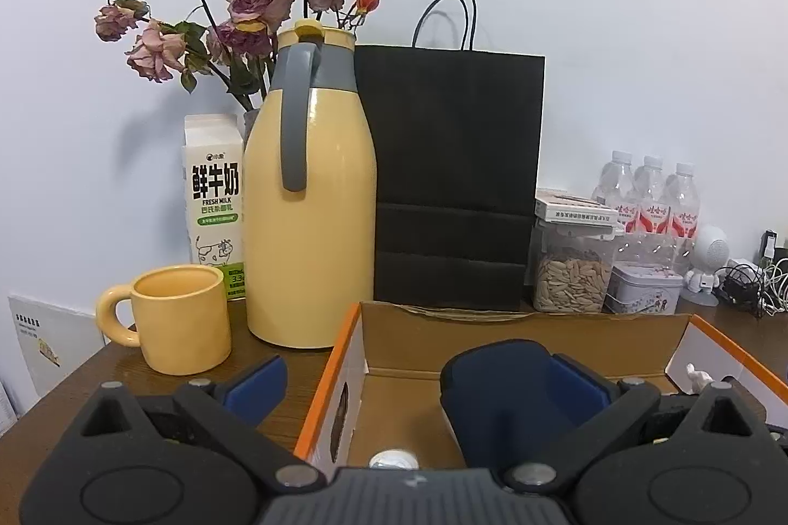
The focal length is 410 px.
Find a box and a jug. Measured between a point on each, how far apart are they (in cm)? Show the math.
Box: at (378, 393), depth ≈ 31.9 cm
Jug: at (309, 155), depth ≈ 33.1 cm
Gap in the image plane ≈ 20.7 cm
Depth gap = 33.1 - 31.9 = 1.2 cm
Total distance = sqrt(gap in the image plane^2 + depth gap^2) = sqrt(20.7^2 + 1.2^2) = 20.7 cm
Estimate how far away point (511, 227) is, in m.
0.48
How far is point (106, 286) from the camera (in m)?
0.65
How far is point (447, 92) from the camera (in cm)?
45.9
